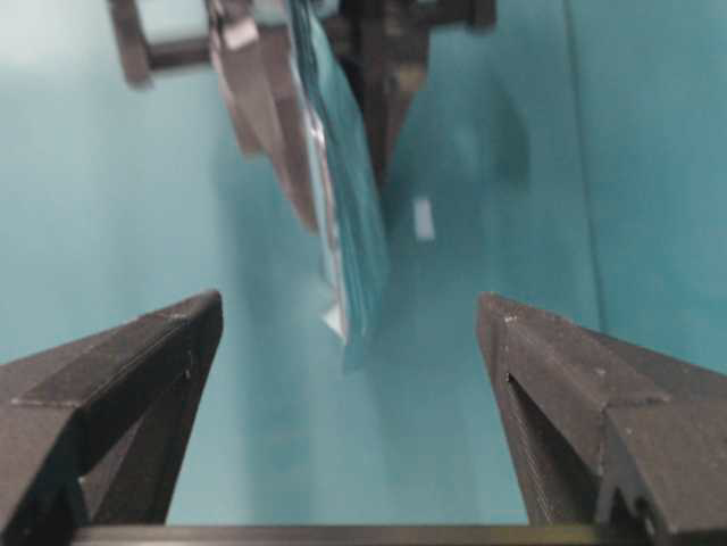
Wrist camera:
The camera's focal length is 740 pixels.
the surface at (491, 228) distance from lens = 0.379 m
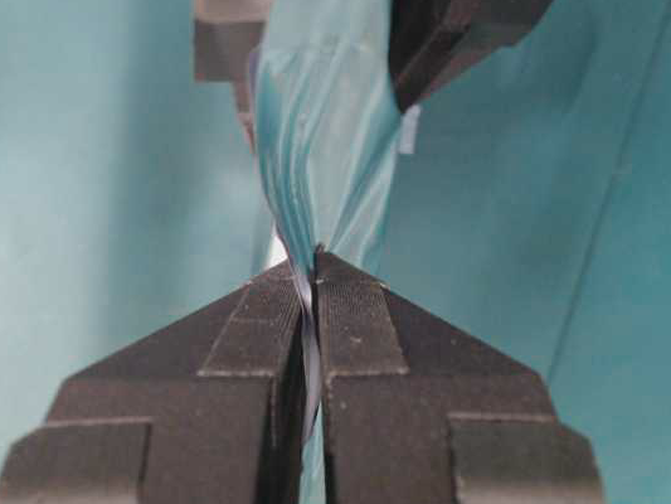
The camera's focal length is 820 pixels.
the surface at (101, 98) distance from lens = 0.273 m
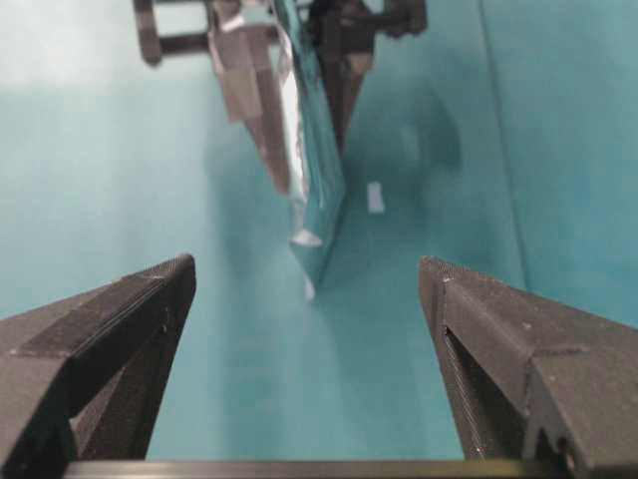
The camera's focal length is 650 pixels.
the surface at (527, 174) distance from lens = 0.413 m
